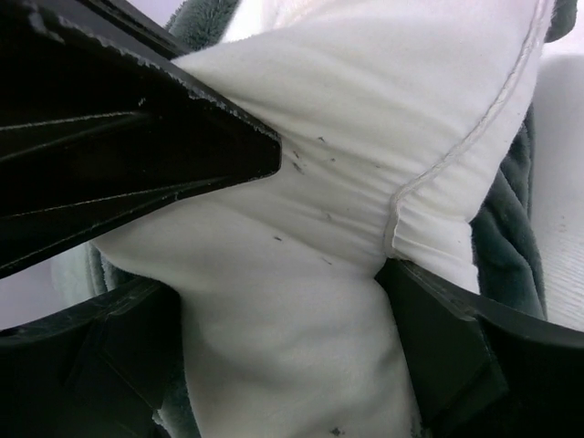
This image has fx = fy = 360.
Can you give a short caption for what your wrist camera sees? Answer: Black gripper at crumpled white cloth
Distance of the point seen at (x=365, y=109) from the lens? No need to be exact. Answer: 10 cm
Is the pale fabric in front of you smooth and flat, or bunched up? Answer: The pale fabric is bunched up and creased.
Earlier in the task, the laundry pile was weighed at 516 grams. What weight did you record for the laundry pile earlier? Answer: 516 grams
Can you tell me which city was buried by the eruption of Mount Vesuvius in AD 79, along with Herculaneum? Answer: Pompeii
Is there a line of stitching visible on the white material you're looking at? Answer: Yes, a seam runs along it.
